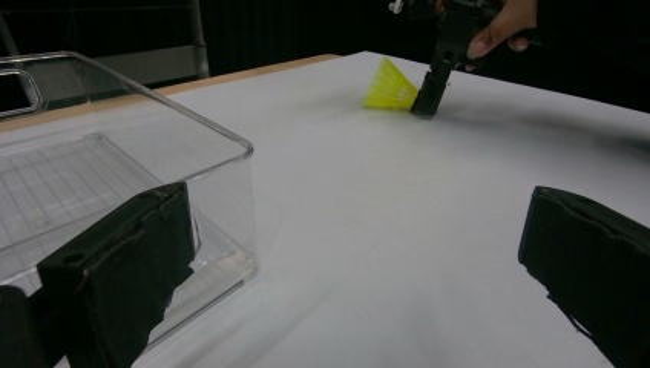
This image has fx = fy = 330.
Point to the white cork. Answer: not visible
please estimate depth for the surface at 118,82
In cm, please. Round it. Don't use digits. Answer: twenty-four centimetres
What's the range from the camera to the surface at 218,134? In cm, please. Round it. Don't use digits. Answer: seventeen centimetres
